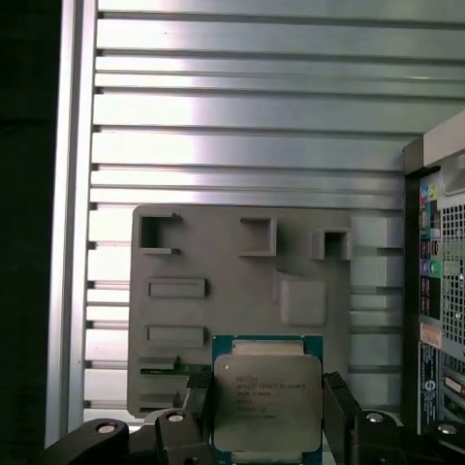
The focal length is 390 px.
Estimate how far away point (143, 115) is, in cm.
39.3
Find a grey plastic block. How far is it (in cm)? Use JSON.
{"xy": [166, 288], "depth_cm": 37.0}
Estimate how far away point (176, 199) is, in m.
0.391
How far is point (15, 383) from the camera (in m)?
1.188
